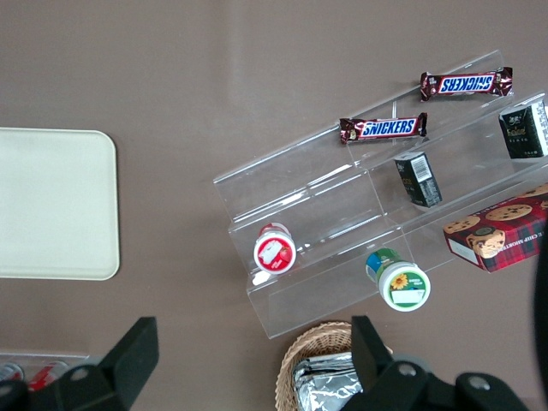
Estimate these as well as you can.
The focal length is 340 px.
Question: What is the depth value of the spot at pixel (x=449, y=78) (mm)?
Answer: 510 mm

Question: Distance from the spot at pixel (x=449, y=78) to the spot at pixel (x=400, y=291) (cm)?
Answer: 34.6 cm

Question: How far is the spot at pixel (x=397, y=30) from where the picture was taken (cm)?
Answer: 53.6 cm

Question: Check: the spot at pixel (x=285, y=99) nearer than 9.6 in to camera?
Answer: No

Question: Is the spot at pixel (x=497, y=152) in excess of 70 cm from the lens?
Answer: No

